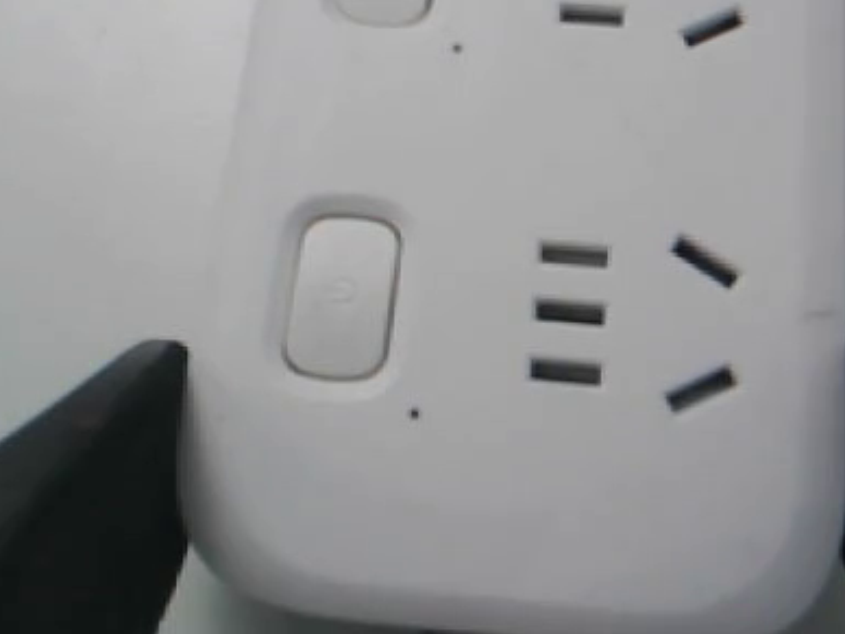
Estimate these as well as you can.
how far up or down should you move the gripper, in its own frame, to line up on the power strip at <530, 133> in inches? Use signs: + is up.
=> 1.4
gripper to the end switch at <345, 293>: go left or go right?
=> left
